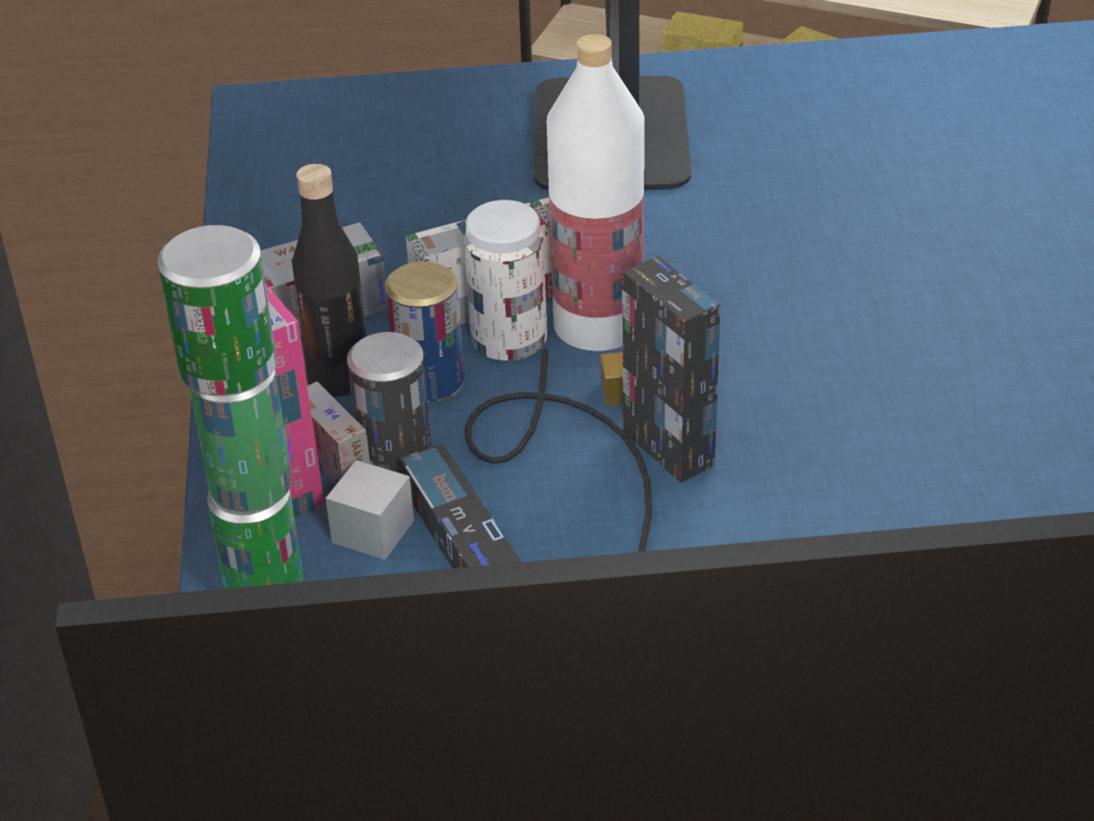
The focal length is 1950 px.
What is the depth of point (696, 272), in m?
1.967
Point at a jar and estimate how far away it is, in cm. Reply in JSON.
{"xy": [505, 280], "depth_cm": 179.8}
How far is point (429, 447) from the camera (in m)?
1.751
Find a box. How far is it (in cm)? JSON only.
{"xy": [454, 511], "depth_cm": 165.9}
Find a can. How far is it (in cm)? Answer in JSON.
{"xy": [390, 397], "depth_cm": 167.9}
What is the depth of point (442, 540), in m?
1.659
